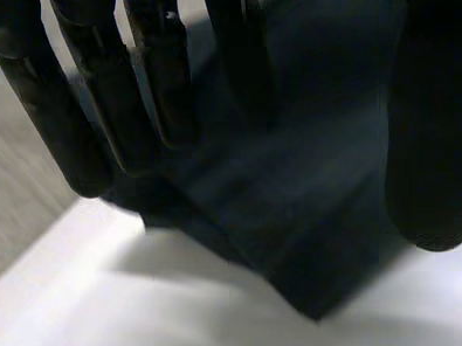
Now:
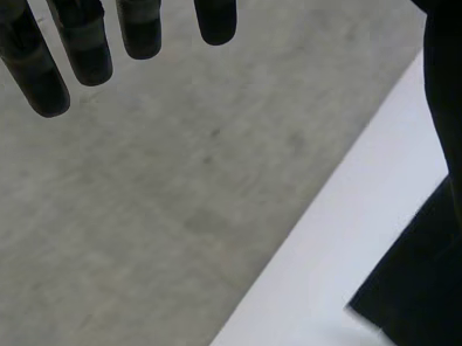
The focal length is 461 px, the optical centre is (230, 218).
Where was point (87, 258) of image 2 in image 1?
out of view
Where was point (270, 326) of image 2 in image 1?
[77, 238]
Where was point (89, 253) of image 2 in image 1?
out of view
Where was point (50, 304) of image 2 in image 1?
out of view
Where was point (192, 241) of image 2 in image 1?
[3, 150]
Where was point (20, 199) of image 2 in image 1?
out of view
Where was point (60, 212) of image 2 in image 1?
out of view
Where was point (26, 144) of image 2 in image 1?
out of view
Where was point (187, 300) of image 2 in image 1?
out of view
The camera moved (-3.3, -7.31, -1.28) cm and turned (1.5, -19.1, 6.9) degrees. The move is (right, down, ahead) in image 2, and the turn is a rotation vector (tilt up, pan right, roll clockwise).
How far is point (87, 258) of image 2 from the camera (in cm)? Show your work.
In image 1: out of view, so can't triangulate
Depth by eye ≈ 55.3 cm
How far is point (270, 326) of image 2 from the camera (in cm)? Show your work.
In image 1: (77, 238)
Lens distortion: small
With the camera's turn undone = (77, 238) rotated by (-1.5, 19.1, -6.9) degrees = (239, 257)
Shift in y = 257 - 326 = -69 px
Pixels from centre = 257 - 218 = 39 px
Depth = (focal length · move down - pixels from centre · move ahead) / shift = (461 · (-7.31) - 39 · (-1.28)) / (-69) = (-3369.91 - (-49.92)) / (-69) = -3319.99 / (-69) = 48.1 cm
